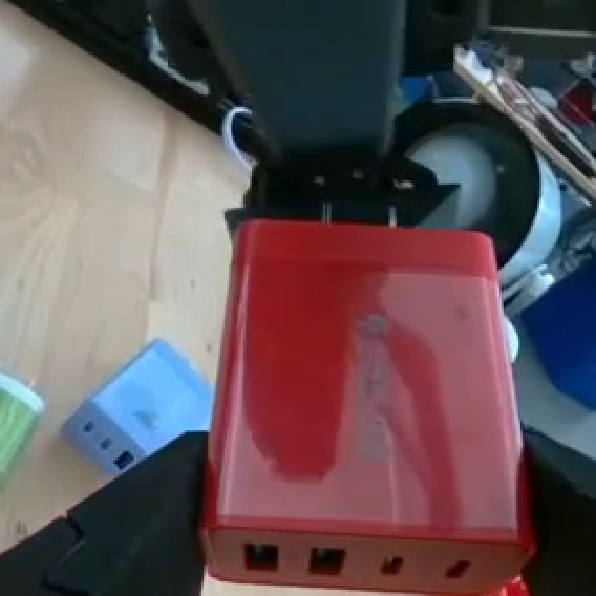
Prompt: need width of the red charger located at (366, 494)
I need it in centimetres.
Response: 4.2 cm wide.

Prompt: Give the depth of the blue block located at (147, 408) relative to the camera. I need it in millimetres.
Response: I'd estimate 268 mm.

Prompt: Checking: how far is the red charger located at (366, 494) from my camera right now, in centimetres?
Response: Depth: 8.6 cm.

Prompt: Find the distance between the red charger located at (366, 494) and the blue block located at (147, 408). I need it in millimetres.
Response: The distance is about 194 mm.

